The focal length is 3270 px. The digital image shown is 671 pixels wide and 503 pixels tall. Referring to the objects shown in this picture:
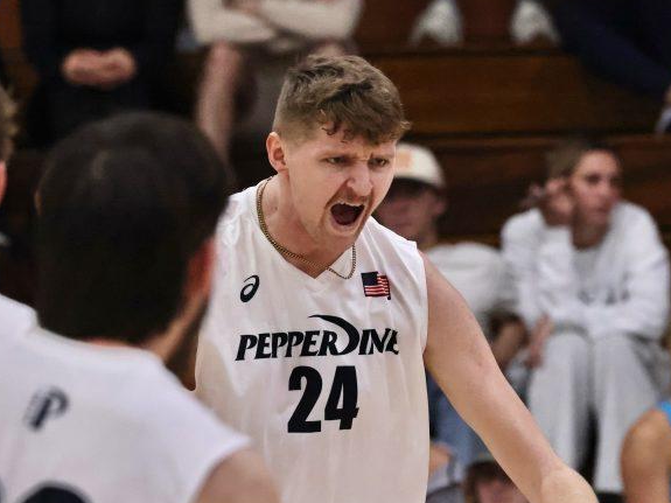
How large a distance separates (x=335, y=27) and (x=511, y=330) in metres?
2.40

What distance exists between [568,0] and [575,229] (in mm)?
2726

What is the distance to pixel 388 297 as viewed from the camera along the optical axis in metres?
8.41

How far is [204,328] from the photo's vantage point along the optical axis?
26.9ft

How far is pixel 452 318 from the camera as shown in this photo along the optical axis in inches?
333

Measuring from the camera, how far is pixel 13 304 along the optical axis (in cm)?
642

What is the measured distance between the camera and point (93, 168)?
476cm

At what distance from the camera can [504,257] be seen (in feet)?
51.4

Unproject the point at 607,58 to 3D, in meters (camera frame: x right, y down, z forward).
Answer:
(1.45, -1.03, 17.49)

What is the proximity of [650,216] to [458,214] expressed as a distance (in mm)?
1118

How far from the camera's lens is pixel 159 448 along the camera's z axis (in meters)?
4.59

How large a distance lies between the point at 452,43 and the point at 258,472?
13519 millimetres

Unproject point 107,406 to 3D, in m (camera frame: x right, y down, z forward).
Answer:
(-0.32, 0.22, 4.63)

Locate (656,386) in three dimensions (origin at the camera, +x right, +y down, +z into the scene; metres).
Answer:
(1.46, 0.62, 14.92)

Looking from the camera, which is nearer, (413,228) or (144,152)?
(144,152)

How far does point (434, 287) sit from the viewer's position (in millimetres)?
8517

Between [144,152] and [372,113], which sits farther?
[372,113]

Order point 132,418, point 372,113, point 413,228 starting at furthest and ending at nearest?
point 413,228, point 372,113, point 132,418

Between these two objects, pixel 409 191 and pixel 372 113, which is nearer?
pixel 372 113

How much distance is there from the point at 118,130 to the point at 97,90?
11.7 meters

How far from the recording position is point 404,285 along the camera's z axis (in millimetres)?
8446

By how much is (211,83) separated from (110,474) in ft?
39.7

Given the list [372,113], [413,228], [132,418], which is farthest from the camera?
[413,228]
